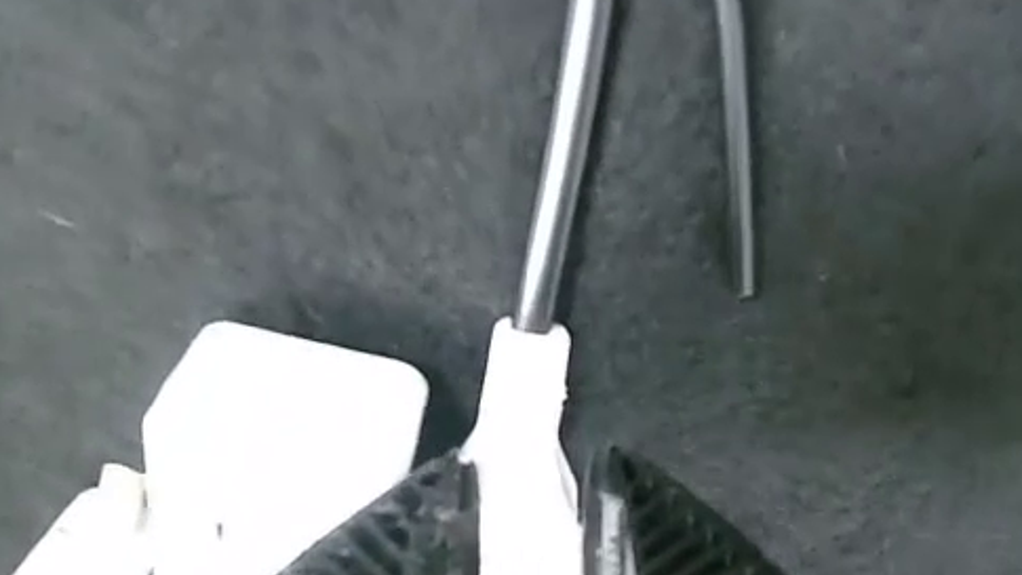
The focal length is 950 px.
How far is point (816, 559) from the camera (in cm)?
14.0
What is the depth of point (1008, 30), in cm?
9.8
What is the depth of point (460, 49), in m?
0.101
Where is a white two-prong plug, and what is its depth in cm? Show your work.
Pixel: (525, 479)
Edge pixels: (479, 488), (573, 483)
Apparent size = √((573 − 479)² + (488 − 483)²) = 94 px
Physical size ≈ 1.3 cm
Distance = focal length × physical size ÷ apparent size = 950 × 1.3 ÷ 94 = 13.1 cm
